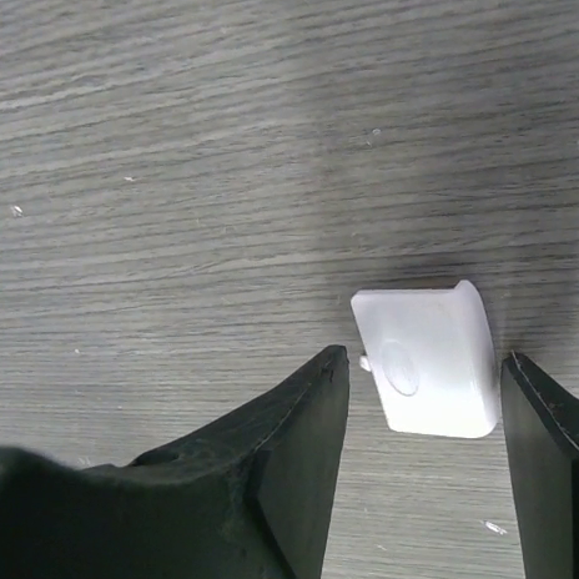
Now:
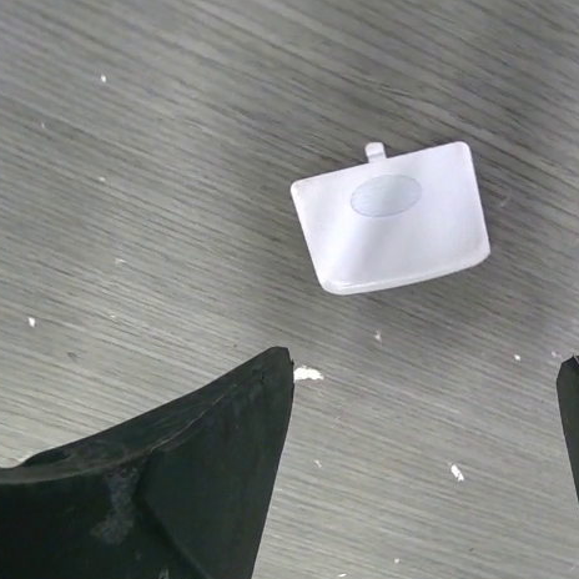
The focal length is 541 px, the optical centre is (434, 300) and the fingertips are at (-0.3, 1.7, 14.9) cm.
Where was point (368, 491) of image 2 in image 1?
[438, 560]
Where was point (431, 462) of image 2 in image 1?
[465, 524]
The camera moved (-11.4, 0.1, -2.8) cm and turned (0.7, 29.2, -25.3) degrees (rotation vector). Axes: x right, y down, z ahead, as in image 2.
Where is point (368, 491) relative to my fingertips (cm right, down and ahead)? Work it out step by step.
In image 1: (438, 560)
Lens distortion: small
With the camera's turn undone = (438, 560) rotated by (-0.7, -29.2, 25.3) degrees = (-3, 525)
Disparity in x = -3 - 368 = -371 px
Pixels from centre = -3 - 434 = -437 px
Depth = (focal length * move right - pixels from centre * move ahead) / disparity = (541 * (-11.4) - (-437) * (-2.8)) / (-371) = (-6167.4 - 1223.6) / (-371) = -7391 / (-371) = 19.9 cm
Right of the camera = (x - centre x) * depth / focal length = (368 - 434) * 19.9 / 541 = -2.4 cm
Down from the camera = (y - centre y) * depth / focal length = (491 - 300) * 19.9 / 541 = 7.0 cm
Offset = (right, down, depth) - fingertips = (-2.4, 7.0, 19.9) - (-0.3, 1.7, 14.9) = (-2.1, 5.3, 5.0) cm
Between the fingers? no
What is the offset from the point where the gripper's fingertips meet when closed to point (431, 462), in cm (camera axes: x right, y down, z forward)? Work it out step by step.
In image 1: (465, 524)
Lens distortion: small
With the camera's turn undone = (465, 524) rotated by (-0.7, -29.2, 25.3) degrees = (55, 492)
Disparity in x = 55 - 431 = -376 px
Pixels from centre = 55 - 434 = -379 px
Depth = (focal length * move right - pixels from centre * move ahead) / disparity = (541 * (-11.4) - (-379) * (-2.8)) / (-376) = (-6167.4 - 1061.2) / (-376) = -7228.6 / (-376) = 19.2 cm
Right of the camera = (x - centre x) * depth / focal length = (431 - 434) * 19.2 / 541 = -0.1 cm
Down from the camera = (y - centre y) * depth / focal length = (462 - 300) * 19.2 / 541 = 5.7 cm
Offset = (right, down, depth) - fingertips = (-0.1, 5.7, 19.2) - (-0.3, 1.7, 14.9) = (0.2, 4.0, 4.3) cm
Between the fingers? no
